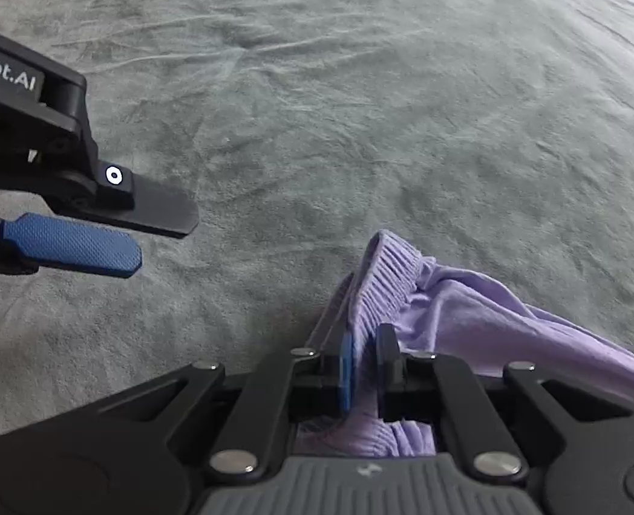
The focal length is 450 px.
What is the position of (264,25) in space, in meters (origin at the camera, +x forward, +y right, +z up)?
(0.343, -0.048, 0.194)

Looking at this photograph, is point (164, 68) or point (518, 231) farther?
point (164, 68)

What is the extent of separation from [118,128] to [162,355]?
158 millimetres

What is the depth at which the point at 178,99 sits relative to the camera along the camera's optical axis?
0.282 m

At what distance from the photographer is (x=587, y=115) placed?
0.334 metres

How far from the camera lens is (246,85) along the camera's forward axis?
0.966ft

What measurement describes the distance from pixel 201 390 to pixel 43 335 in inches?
5.87

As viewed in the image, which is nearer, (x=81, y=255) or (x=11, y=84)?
(x=11, y=84)

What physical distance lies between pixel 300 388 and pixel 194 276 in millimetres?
136

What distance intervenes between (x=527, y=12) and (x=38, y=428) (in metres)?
0.593

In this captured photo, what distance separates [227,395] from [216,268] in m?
0.137

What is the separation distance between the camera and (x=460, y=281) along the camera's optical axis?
19.1 cm

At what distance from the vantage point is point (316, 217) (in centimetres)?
24.1

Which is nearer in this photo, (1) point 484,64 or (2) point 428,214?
(2) point 428,214

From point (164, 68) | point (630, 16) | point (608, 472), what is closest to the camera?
point (608, 472)

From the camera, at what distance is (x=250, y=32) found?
335mm

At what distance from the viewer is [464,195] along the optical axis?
0.860 feet

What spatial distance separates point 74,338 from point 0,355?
0.139 feet

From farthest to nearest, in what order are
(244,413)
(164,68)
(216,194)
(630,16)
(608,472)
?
1. (630,16)
2. (164,68)
3. (216,194)
4. (244,413)
5. (608,472)

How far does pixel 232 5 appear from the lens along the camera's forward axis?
35.8 centimetres

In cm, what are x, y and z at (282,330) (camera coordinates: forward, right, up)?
(20.4, -1.6, -3.4)

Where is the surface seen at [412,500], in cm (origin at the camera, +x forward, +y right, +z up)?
(5.1, 1.1, -3.2)

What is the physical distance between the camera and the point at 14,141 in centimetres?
8.3
